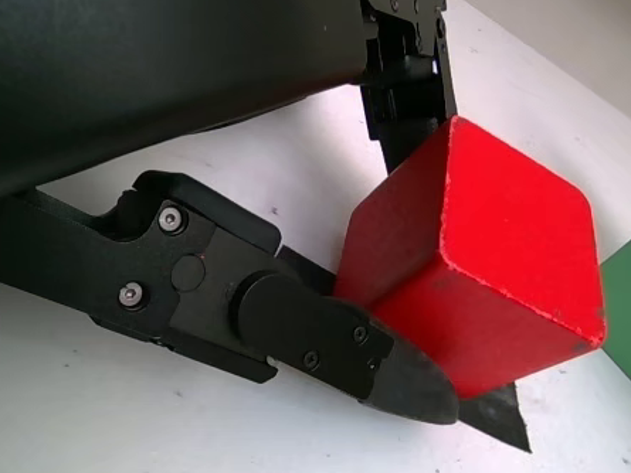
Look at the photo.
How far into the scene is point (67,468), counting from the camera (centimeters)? I'd say 10.8cm.
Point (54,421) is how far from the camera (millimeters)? Depth: 109mm.
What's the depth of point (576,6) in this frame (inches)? Depth: 20.7in.
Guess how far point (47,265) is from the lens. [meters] 0.074m.
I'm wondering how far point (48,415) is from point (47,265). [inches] About 2.0in.
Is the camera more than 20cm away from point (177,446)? no
